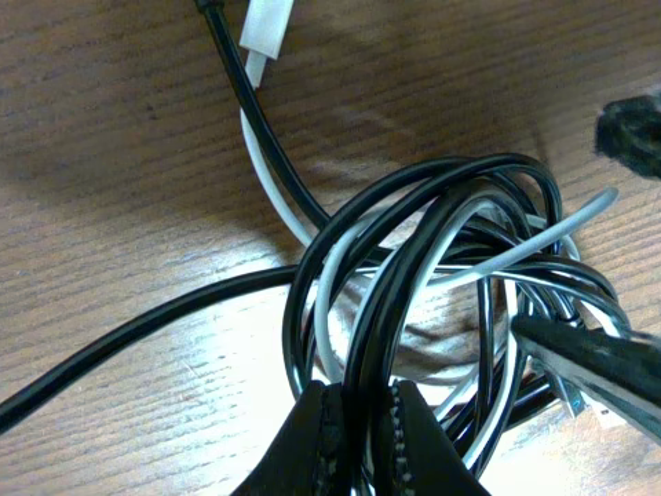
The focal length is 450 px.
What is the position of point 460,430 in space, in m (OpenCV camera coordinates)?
(0.040, 0.055, 0.132)

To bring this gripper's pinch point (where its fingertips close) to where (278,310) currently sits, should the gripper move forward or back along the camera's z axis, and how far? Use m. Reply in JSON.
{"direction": "forward", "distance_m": 0.045}

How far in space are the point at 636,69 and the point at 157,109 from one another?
14.1 centimetres

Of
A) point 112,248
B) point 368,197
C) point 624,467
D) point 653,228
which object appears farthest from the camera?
point 624,467

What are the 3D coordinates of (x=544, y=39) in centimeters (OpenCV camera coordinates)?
(6.2, -6.1, 12.5)

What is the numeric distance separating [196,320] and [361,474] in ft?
0.240

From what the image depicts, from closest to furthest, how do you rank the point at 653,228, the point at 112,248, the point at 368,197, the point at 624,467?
the point at 368,197, the point at 112,248, the point at 653,228, the point at 624,467

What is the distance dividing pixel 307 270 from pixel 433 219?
3.2cm

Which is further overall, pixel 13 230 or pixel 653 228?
pixel 653 228

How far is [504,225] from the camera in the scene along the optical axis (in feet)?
0.400

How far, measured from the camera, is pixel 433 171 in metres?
0.109

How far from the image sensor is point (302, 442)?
0.068 meters

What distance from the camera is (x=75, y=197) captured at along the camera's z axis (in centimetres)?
12.3

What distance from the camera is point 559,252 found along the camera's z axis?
0.448 ft

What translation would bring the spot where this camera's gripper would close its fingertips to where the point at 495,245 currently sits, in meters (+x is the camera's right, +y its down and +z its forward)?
(0.039, -0.034, 0.024)

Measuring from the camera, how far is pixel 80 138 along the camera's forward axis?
11.9cm

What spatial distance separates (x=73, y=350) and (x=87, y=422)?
0.082 ft

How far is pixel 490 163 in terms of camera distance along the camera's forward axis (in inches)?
4.35

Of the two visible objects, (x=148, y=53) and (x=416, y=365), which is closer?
(x=148, y=53)

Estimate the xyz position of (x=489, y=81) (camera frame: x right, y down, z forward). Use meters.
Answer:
(0.046, -0.048, 0.127)

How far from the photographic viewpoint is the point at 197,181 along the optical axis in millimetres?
125

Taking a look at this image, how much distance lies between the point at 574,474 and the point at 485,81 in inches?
6.42

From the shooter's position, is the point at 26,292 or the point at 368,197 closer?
the point at 368,197

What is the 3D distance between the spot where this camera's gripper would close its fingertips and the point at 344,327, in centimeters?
4.5

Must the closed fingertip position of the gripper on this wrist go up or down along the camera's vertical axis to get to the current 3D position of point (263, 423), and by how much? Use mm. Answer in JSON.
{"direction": "down", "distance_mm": 25}

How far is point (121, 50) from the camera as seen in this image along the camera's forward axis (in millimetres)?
114

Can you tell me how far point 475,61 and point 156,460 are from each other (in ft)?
0.524
